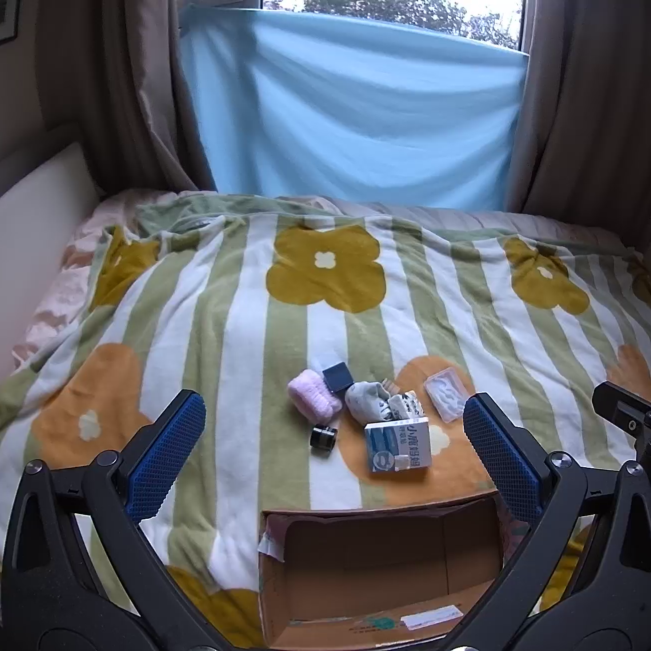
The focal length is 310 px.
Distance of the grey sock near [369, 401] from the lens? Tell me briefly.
It's 44.0 centimetres away.
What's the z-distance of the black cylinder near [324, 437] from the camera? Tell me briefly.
Approximately 41.8 centimetres.
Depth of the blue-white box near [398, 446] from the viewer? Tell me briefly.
37.8 centimetres.
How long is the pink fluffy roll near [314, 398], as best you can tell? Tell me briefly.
About 8.7 centimetres.
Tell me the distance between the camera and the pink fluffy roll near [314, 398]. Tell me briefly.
Roughly 44.9 centimetres.
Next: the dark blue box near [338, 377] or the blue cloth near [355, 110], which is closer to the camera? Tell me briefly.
The nearer one is the dark blue box.
